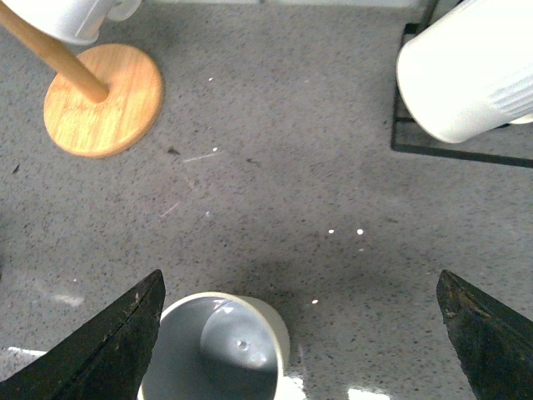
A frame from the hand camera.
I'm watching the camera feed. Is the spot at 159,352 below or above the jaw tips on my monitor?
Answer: In the picture, the spot at 159,352 is below the jaw tips.
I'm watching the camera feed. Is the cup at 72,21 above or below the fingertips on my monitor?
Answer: The cup at 72,21 appears above the fingertips in the image.
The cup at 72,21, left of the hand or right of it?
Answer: Going by the photo, left.
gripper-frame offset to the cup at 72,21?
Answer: It's 5.5 inches to the left, 2.6 inches up and 6.9 inches forward.
